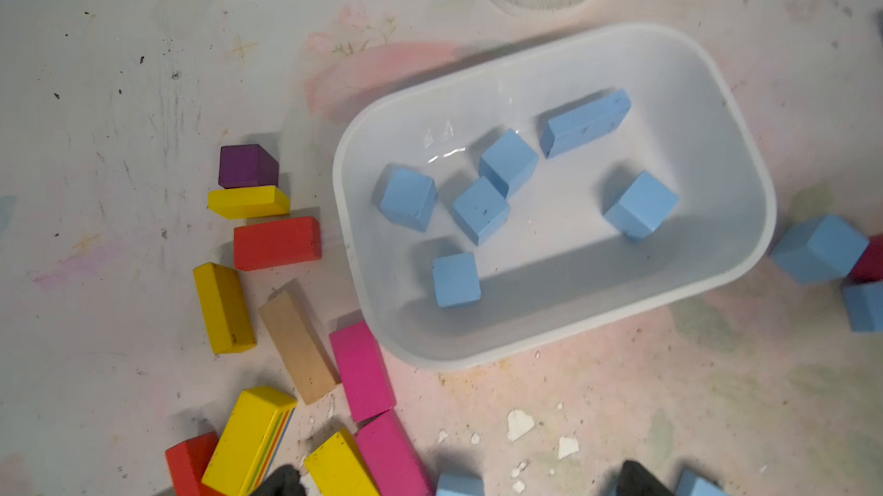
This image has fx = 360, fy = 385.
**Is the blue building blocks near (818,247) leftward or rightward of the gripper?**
I'm going with right.

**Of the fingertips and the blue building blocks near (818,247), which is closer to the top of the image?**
The blue building blocks near (818,247) is nearer the top of the image than the fingertips.

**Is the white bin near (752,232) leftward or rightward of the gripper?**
I'm going with right.

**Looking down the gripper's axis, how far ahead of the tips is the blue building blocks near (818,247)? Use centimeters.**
About 14.7 cm, forward only.

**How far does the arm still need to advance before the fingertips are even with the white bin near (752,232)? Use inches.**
Roughly 4.9 in.

